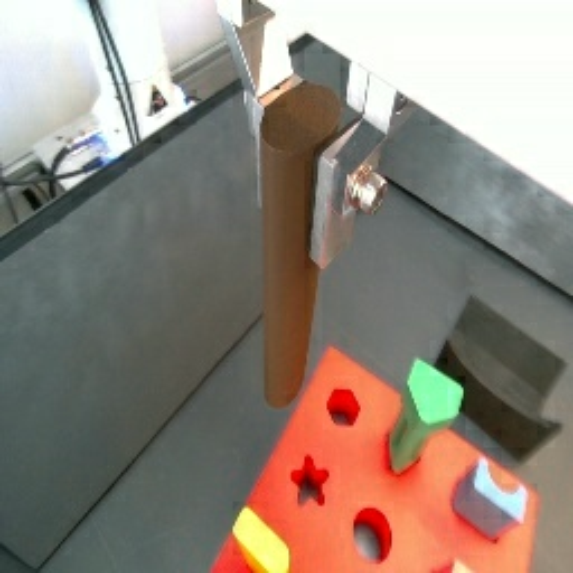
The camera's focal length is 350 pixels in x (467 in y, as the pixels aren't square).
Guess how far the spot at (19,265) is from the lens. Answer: 0.334 m
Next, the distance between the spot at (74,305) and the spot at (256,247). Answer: 0.227 m
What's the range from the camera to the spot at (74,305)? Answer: 0.362 m
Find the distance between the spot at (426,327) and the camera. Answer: 0.485 m
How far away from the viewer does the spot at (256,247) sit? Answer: 0.488 m
